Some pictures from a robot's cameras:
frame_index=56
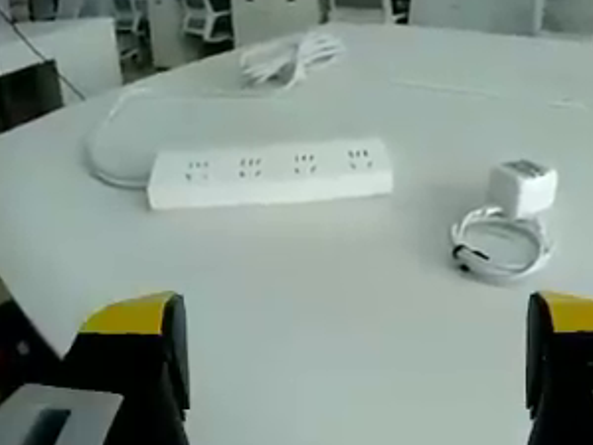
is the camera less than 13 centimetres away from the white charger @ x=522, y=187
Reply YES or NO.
NO
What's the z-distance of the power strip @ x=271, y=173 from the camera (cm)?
Looks like 33.4 centimetres.
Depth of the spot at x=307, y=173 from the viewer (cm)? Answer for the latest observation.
Around 33.0 centimetres.
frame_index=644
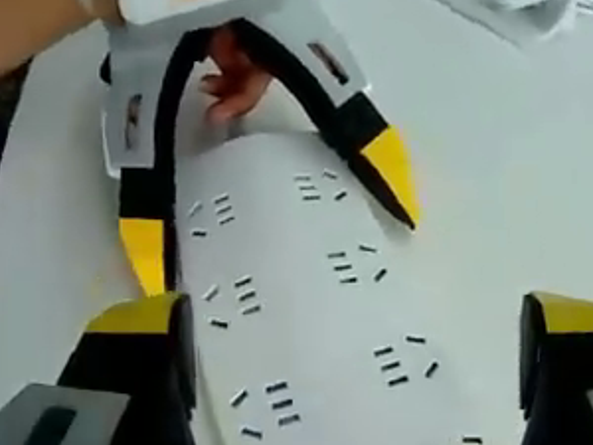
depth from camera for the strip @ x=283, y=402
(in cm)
The camera is 13.7 centimetres from the strip @ x=283, y=402.
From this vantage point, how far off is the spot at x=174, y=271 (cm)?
The camera is 18.4 centimetres from the spot at x=174, y=271.
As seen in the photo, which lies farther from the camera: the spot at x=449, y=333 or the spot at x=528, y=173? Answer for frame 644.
The spot at x=528, y=173 is deeper.
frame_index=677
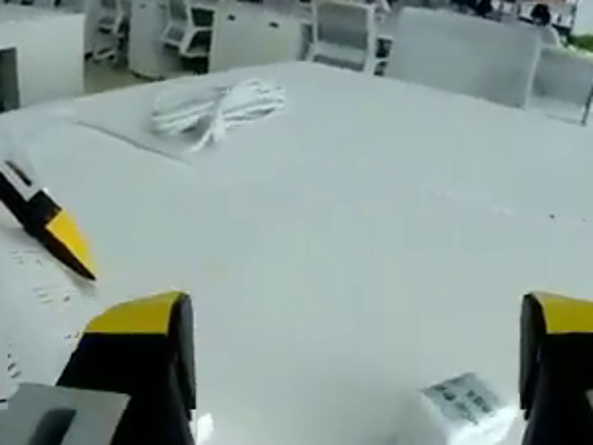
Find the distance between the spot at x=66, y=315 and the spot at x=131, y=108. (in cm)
Estimated: 47.7 centimetres.
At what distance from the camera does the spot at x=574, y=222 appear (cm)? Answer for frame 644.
About 20.0 centimetres from the camera.
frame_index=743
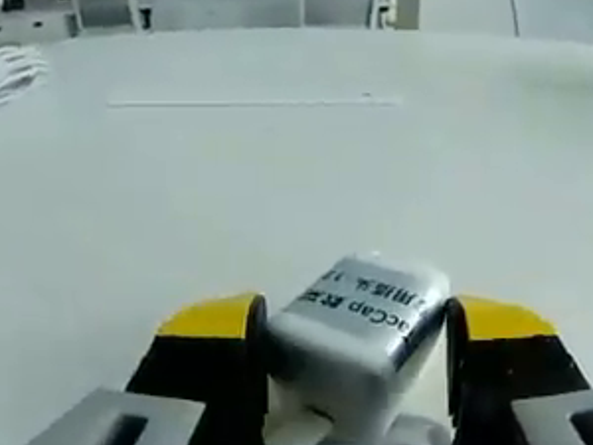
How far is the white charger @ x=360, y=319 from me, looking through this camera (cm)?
Depth: 10.3 centimetres.
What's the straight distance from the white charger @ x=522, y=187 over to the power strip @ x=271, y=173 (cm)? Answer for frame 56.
Best guess: 19.2 centimetres.
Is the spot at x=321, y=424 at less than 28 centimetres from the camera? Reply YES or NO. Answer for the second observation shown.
YES
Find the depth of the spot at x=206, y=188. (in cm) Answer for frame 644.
20.0 centimetres.
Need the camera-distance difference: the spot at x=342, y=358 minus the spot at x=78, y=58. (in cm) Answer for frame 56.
Something like -162.1 centimetres.
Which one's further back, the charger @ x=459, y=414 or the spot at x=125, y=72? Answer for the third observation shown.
The spot at x=125, y=72 is further away.
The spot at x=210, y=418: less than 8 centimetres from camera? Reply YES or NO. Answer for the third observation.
NO
